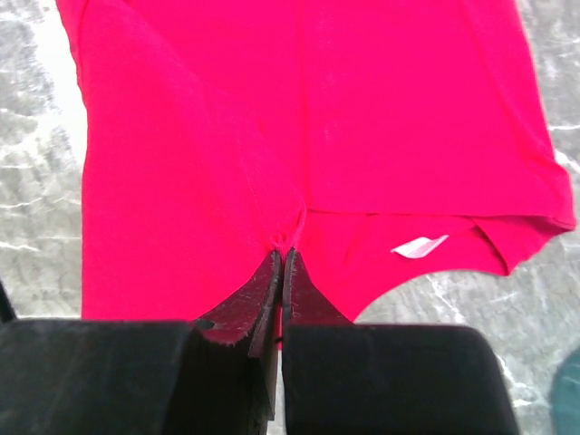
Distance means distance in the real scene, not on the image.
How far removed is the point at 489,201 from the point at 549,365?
16.6 centimetres

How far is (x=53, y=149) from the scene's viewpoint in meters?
0.23

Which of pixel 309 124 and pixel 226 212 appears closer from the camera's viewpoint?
pixel 226 212

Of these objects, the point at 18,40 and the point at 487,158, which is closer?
the point at 18,40

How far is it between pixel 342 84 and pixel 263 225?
0.12m

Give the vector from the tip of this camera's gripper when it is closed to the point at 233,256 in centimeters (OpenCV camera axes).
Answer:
(-3.4, 0.7, 7.2)

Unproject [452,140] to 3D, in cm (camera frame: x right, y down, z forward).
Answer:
(12.1, -5.8, 27.6)

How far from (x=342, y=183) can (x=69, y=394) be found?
0.24 metres

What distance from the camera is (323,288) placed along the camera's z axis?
256 mm

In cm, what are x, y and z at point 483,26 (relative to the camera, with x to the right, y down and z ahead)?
(14.8, -15.0, 28.0)

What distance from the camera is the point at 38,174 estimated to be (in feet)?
0.73

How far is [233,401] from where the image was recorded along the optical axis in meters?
0.06

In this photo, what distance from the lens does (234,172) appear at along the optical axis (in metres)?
0.23

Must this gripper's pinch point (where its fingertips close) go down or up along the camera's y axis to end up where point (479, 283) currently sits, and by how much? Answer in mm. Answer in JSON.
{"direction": "down", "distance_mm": 38}

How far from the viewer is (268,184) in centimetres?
23.6

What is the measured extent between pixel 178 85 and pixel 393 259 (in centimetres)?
19.4

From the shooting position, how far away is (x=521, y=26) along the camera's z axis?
0.940 feet

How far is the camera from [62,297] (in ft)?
0.75

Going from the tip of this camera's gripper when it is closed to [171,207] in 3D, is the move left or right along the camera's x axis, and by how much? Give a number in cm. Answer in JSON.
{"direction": "left", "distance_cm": 7.4}

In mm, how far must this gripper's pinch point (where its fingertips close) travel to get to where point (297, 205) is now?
93

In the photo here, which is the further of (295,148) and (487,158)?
(487,158)

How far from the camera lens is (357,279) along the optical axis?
0.864 ft

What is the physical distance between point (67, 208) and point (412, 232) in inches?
9.48

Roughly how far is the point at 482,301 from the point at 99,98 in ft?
1.06

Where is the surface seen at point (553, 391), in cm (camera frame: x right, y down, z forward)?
(22.7, 15.6, 31.3)
